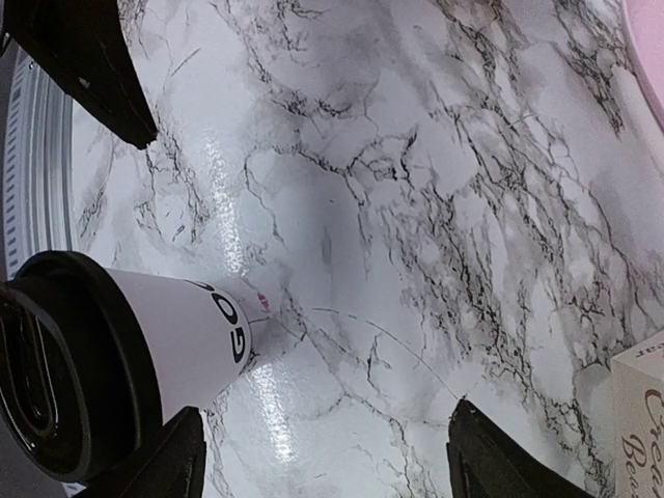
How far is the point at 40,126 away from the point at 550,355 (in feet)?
1.448

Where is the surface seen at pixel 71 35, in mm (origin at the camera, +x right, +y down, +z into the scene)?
(-62, -52, 62)

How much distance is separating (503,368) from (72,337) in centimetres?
19.3

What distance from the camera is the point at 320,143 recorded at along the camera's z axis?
7.74 inches

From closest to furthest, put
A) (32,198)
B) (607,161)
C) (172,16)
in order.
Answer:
(607,161)
(172,16)
(32,198)

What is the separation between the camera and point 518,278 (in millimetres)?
172

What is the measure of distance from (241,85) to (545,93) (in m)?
0.189

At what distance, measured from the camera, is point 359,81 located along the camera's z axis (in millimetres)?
194

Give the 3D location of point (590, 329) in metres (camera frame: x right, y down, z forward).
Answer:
(0.152, 0.047, 0.161)

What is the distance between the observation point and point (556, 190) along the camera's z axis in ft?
0.555

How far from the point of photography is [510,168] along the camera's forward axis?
0.175 metres

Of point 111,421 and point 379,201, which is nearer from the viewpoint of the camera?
point 111,421

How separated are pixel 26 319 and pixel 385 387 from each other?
0.551ft

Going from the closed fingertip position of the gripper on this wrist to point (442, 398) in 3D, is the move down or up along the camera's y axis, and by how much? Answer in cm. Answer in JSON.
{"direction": "down", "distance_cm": 3.1}

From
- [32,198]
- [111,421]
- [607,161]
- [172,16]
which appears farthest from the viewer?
[32,198]

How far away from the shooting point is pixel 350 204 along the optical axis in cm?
19.1

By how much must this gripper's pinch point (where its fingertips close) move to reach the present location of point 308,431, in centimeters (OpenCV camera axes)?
(-1.0, 5.5, 9.5)

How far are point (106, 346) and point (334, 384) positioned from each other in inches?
5.25

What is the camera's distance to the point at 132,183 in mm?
221

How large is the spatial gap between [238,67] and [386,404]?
0.736 feet

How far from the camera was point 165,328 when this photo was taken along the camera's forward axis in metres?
0.108

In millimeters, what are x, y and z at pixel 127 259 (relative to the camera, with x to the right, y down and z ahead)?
(-133, 9, 218)

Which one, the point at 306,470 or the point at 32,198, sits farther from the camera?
the point at 32,198

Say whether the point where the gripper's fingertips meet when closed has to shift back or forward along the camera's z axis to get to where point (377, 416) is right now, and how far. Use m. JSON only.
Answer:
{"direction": "forward", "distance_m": 0.088}

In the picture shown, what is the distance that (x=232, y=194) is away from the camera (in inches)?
8.07

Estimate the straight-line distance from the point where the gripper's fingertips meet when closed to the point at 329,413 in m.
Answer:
0.102
